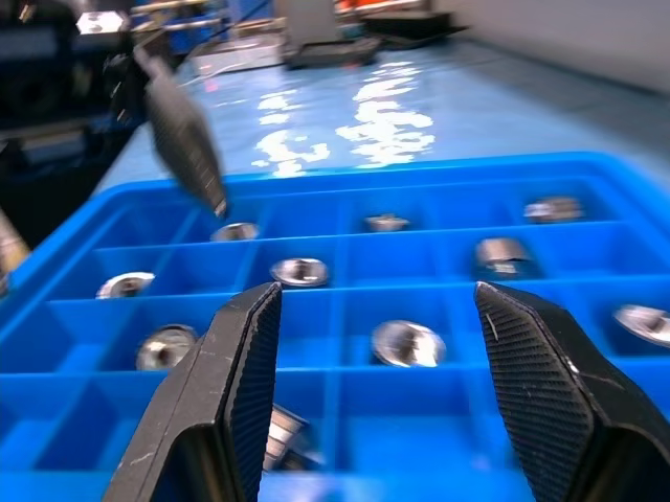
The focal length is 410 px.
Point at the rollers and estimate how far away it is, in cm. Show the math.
Pixel: (405, 342)
Edge pixels: (372, 343), (444, 343)
Size in the image = 444 - 372 = 72 px
Actual size: about 3.3 cm
Distance from the camera = focal length * actual size / size in the image = 410 * 3.3 / 72 = 18.8 cm
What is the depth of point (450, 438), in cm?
15.7
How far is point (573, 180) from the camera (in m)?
0.26
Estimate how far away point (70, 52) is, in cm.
13.3
